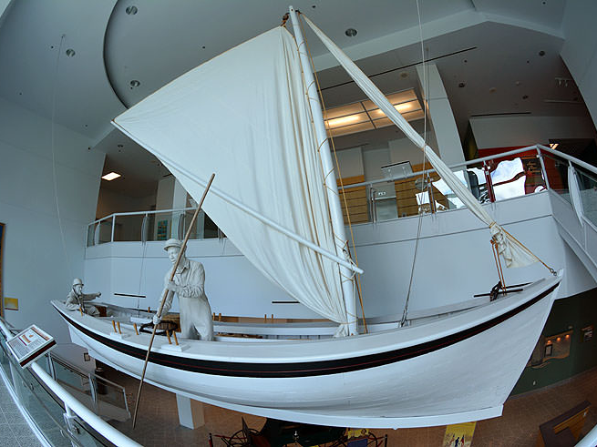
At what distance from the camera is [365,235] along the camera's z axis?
5.32 m

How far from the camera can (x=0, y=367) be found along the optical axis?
144 inches

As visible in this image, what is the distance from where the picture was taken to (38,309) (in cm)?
823

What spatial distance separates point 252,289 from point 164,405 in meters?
3.77

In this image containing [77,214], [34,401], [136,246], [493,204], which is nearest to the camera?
[34,401]

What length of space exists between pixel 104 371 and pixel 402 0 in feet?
39.1

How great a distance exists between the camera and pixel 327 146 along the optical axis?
3444 millimetres

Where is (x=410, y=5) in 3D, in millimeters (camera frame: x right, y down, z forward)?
(2392, -4676, 7004)

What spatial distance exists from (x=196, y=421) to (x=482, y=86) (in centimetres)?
1053

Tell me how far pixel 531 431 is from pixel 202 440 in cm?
530

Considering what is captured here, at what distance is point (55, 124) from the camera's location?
379 inches

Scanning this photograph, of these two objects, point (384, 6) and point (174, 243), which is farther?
point (384, 6)

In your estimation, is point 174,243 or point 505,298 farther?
point 174,243

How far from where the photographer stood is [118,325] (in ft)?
12.7

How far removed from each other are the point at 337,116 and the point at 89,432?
9877 millimetres

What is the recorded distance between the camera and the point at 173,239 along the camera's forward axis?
3.49 meters

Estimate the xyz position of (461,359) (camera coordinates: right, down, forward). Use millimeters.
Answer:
(1144, 954, 2307)

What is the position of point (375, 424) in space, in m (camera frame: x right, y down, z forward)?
(0.57, 1.50, 2.43)

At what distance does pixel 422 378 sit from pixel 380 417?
465 mm

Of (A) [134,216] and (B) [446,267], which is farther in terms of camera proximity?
(A) [134,216]

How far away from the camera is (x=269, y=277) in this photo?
334 centimetres

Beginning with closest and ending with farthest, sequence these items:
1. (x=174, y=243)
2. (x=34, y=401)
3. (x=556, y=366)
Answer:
(x=34, y=401) < (x=174, y=243) < (x=556, y=366)

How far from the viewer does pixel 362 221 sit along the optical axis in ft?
18.1
